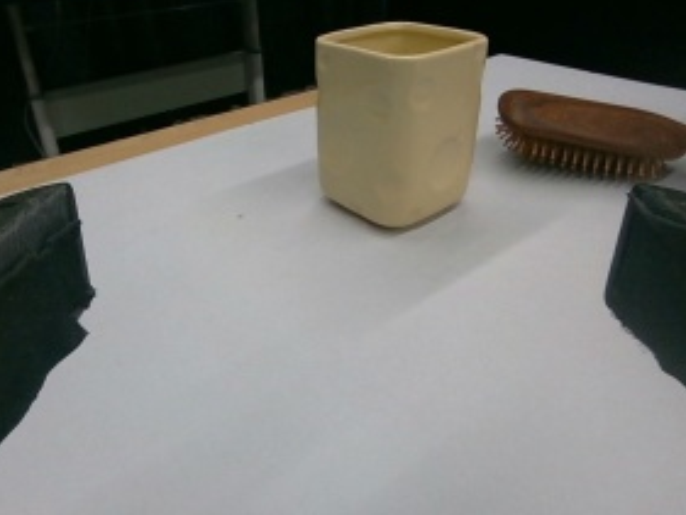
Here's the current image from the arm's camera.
**Question:** Let me know whether the cup seen at column 399, row 69 exceeds 20 cm in width. Write 1 for yes and 0 for no.
**Answer:** 0

**Question:** Need depth of the brush from the camera. Measure in cm.
**Answer:** ~38.0 cm

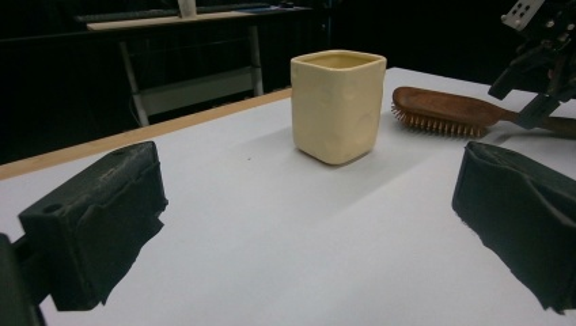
**Question:** Need depth of the brush seen at column 450, row 114 from the camera. Measure in cm.
**Answer:** ~37.9 cm

